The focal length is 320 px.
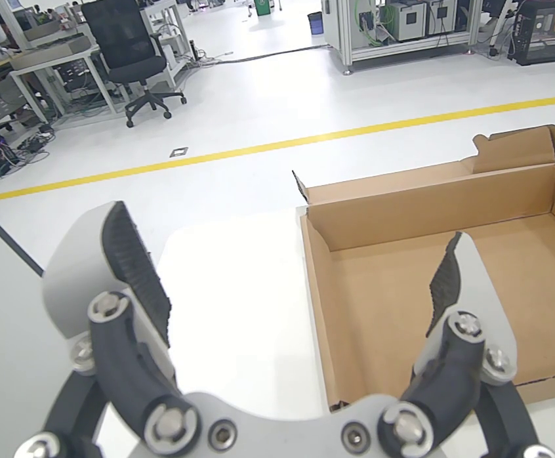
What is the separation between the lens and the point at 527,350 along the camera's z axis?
265mm

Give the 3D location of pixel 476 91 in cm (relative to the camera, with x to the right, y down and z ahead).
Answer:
(143.6, -99.1, 213.6)

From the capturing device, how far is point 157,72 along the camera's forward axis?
2783 millimetres

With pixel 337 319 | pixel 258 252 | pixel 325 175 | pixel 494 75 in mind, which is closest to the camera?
pixel 337 319

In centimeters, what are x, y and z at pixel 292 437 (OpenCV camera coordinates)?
(0.3, 4.1, 6.2)

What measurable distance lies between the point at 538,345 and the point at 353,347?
0.165m

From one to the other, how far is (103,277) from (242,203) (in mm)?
1637

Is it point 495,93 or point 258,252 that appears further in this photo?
point 495,93

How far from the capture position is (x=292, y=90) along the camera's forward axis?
8.994ft

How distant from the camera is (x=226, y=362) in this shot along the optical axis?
0.336m

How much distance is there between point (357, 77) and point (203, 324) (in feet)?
9.282

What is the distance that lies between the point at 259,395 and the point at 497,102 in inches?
97.54

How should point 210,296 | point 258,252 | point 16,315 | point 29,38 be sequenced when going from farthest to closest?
point 29,38 > point 16,315 > point 258,252 > point 210,296

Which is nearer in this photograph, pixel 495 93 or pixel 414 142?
pixel 414 142

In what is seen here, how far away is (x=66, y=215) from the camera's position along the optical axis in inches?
76.77

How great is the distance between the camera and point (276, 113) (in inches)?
97.13

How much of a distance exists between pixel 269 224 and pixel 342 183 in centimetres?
21.3

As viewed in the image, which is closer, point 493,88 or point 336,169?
point 336,169

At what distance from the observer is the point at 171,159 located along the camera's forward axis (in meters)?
2.225

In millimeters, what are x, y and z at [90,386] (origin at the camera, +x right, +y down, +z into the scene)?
(-47, 40, 80)

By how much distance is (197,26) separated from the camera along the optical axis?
17.052 ft

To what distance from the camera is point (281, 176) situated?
5.995 feet

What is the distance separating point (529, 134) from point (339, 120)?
1.919m
